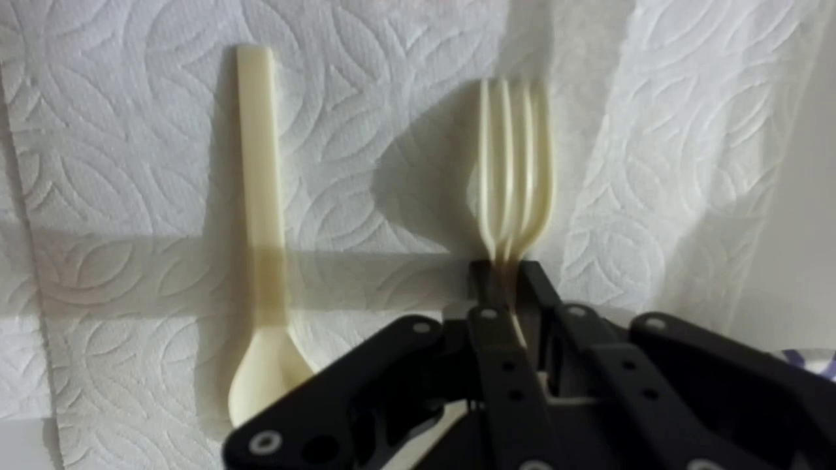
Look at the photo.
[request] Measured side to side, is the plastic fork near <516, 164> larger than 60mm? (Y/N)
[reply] N
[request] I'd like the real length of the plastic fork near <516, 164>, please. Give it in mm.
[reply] about 77mm
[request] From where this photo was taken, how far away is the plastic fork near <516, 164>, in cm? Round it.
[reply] about 15cm
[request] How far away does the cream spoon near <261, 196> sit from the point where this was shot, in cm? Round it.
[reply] about 15cm
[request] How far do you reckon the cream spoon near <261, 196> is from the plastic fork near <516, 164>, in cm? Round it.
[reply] about 8cm
